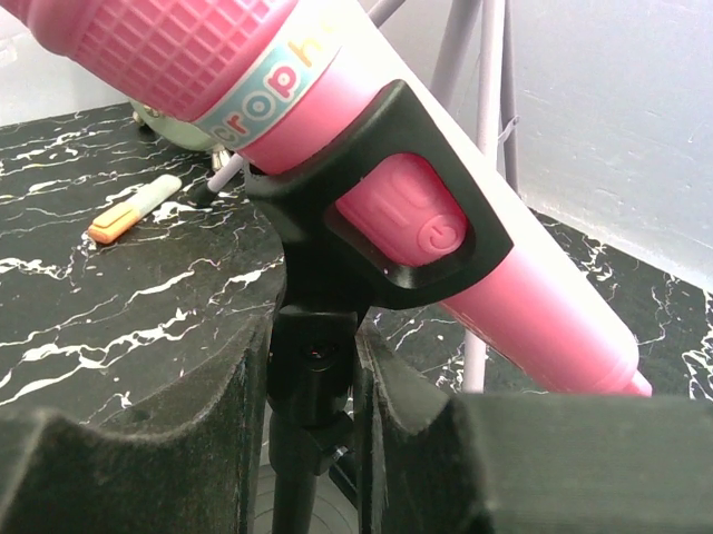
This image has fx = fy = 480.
The surface at (555, 295) has a depth from the camera of 11.8 centimeters.
From the viewpoint of this photo, the surface at (609, 49) is 51.9 centimeters away.
Between the surface at (176, 453) and the surface at (397, 384), the one closer to the camera is the surface at (176, 453).
